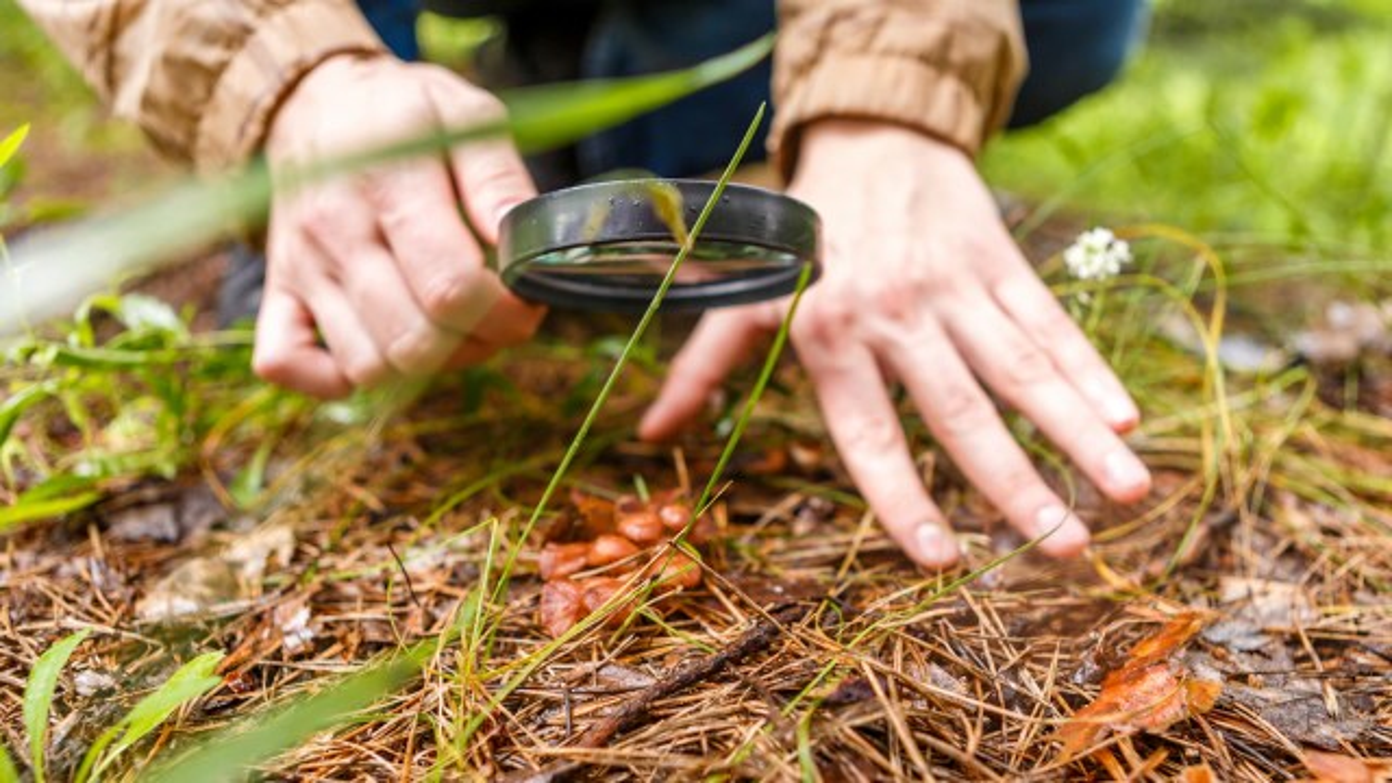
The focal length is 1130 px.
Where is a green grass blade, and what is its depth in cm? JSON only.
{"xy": [590, 423], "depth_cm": 28.0}
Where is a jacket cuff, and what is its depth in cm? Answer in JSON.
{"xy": [879, 103], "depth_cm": 42.2}
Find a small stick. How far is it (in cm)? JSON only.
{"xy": [692, 675], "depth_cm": 28.3}
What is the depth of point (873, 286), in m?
0.399
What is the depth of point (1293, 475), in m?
0.418
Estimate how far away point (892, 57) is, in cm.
42.6
